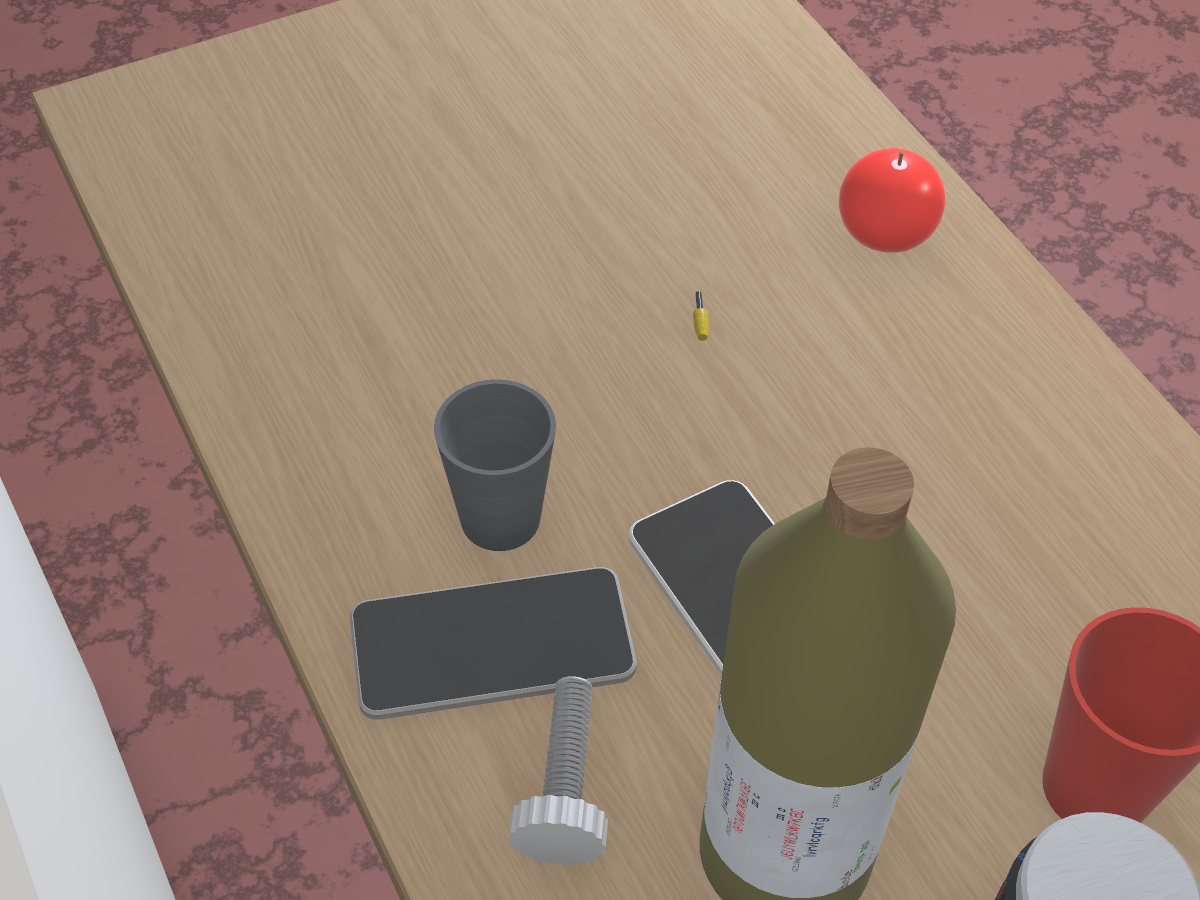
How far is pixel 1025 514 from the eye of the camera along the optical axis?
0.983m

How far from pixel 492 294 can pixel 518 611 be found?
24.6 centimetres

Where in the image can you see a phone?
(489,642)

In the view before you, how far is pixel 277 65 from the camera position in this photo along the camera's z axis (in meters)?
1.218

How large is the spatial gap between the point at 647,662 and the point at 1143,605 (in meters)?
0.281

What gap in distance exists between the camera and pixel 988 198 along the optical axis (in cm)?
223.7

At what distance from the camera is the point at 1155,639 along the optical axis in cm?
82.3

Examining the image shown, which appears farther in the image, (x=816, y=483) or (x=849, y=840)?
(x=816, y=483)

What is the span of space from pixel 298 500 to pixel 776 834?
1.223ft

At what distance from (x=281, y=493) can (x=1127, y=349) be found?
1383 millimetres

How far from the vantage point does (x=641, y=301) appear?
3.550 feet

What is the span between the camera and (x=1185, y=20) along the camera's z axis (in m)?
2.470

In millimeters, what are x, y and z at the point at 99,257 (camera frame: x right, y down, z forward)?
(-637, -245, 2151)

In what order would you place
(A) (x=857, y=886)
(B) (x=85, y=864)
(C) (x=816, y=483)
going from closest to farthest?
(B) (x=85, y=864)
(A) (x=857, y=886)
(C) (x=816, y=483)

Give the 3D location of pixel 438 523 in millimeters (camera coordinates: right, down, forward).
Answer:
(-93, 42, 974)

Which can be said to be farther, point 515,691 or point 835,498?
point 515,691

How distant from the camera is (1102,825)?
73.8 centimetres

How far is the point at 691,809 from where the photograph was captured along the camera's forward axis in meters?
0.867
